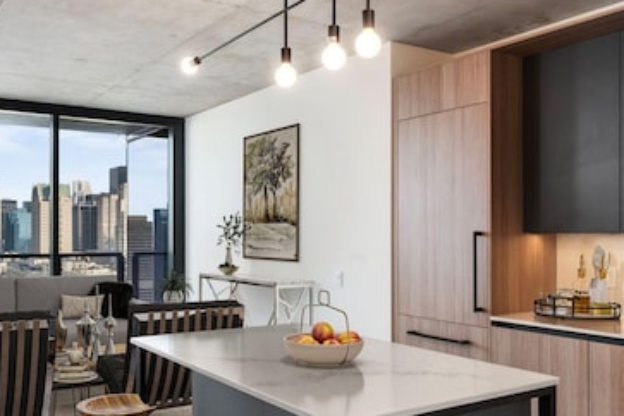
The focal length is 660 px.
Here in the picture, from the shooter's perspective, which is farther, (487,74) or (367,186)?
(367,186)

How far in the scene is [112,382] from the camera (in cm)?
383

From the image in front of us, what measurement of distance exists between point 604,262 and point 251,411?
2319 mm

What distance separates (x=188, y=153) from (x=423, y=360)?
5.36 metres

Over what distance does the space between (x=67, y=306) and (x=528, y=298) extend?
13.3 ft

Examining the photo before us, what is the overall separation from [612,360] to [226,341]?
1791 millimetres

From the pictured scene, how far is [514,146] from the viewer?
3892mm

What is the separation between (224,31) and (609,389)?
3.08 metres

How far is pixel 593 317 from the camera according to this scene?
3.53m

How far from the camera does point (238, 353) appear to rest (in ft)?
8.14

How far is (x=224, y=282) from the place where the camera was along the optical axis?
653 cm

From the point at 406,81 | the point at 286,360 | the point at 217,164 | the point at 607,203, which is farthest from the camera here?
the point at 217,164

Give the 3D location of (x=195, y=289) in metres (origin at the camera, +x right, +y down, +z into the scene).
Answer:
(-1.29, 0.90, 7.17)

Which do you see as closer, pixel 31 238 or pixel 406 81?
pixel 406 81

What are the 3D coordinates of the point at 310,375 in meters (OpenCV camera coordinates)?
(-0.01, 0.55, 2.16)

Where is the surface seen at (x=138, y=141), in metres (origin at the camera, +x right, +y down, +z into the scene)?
(-1.98, -0.75, 7.47)

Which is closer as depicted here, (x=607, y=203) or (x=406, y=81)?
(x=607, y=203)

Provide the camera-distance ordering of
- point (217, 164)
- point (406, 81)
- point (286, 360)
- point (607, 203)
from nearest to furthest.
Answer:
point (286, 360) < point (607, 203) < point (406, 81) < point (217, 164)

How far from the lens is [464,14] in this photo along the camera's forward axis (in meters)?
4.08

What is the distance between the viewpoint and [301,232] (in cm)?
544

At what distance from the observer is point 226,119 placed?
6.61m

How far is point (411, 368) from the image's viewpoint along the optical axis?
7.53ft

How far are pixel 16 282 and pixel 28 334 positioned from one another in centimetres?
300
